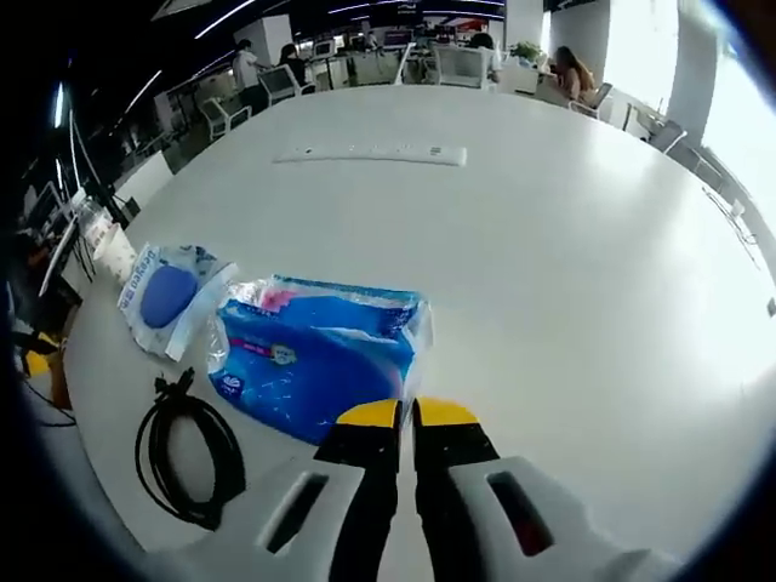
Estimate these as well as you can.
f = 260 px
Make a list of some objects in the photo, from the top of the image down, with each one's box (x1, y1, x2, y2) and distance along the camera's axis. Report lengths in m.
1. white office chair: [258, 64, 314, 107], 1.936 m
2. white office chair: [200, 98, 251, 142], 1.989 m
3. white power strip: [274, 144, 467, 167], 0.311 m
4. blue plastic tissue package: [209, 278, 423, 444], 0.125 m

